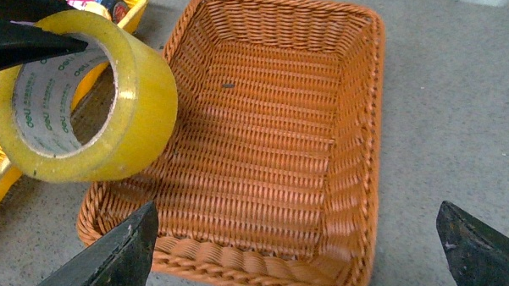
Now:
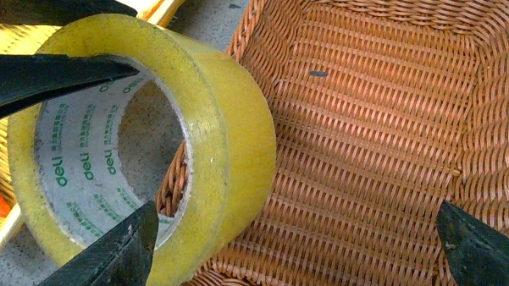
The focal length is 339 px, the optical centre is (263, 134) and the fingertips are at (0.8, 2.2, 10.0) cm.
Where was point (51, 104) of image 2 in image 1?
[25, 70]
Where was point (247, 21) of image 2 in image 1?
[169, 48]
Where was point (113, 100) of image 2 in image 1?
[67, 79]
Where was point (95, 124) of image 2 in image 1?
[54, 95]
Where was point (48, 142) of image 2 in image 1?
[22, 97]
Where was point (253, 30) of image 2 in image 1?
[174, 54]
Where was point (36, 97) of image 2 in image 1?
[19, 54]
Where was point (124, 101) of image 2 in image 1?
[74, 82]
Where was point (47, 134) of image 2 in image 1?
[21, 91]
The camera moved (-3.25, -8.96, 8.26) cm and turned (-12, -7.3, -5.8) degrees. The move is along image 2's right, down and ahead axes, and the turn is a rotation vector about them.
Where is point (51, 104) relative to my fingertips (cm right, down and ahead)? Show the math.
In image 1: (25, 70)
Lens distortion: small
Without the rotation = (25, 70) rotated by (12, 7.3, 5.8) degrees = (82, -22)
Parallax in y = -22 - 104 = -126 px
Pixels from centre = -22 - 134 = -156 px
Depth = (focal length · move down - pixels from centre · move ahead) / parallax = (339 · (-8.96) - (-156) · 8.26) / (-126) = (-3037.44 - (-1288.56)) / (-126) = -1748.88 / (-126) = 13.9 cm
Right of the camera = (x - centre x) · depth / focal length = (51 - 263) · 13.9 / 339 = -8.7 cm
Down from the camera = (y - centre y) · depth / focal length = (104 - 134) · 13.9 / 339 = -1.2 cm
Offset = (right, down, depth) - fingertips = (-8.7, -1.2, 13.9) - (0.8, 2.2, 10.0) = (-9.5, -3.4, 3.9) cm
Between the fingers? no
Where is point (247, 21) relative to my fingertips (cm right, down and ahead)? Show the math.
In image 1: (169, 48)
Lens distortion: small
Without the rotation = (169, 48) rotated by (12, 7.3, 5.8) degrees = (222, -37)
Parallax in y = -37 - 21 = -58 px
Pixels from centre = -37 - 134 = -171 px
Depth = (focal length · move down - pixels from centre · move ahead) / parallax = (339 · (-8.96) - (-171) · 8.26) / (-58) = (-3037.44 - (-1412.46)) / (-58) = -1624.98 / (-58) = 28.0 cm
Right of the camera = (x - centre x) · depth / focal length = (247 - 263) · 28.0 / 339 = -1.3 cm
Down from the camera = (y - centre y) · depth / focal length = (21 - 134) · 28.0 / 339 = -9.3 cm
Offset = (right, down, depth) - fingertips = (-1.3, -9.3, 28.0) - (0.8, 2.2, 10.0) = (-2.1, -11.5, 18.0) cm
Between the fingers? no
